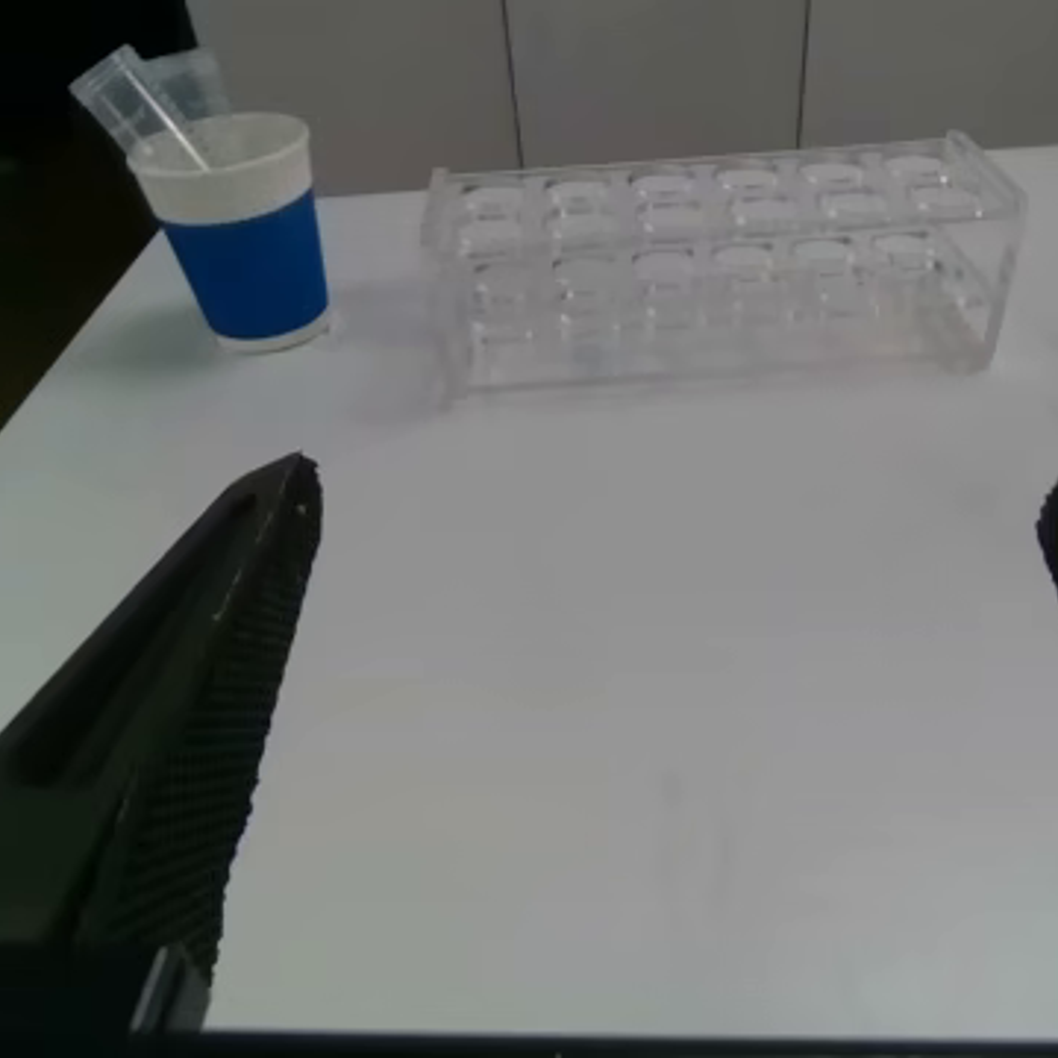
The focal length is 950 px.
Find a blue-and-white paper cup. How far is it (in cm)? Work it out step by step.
Position in the image: (233, 207)
Endpoints: (214, 119), (242, 347)
Size in the image = sqrt((242 - 214)^2 + (347 - 119)^2) = 230 px
Actual size ≈ 10.4 cm
Depth = focal length * actual size / size in the image = 950 * 10.4 / 230 = 43.0 cm
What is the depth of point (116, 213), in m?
2.59
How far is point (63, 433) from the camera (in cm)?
41.7
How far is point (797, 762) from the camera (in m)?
0.26
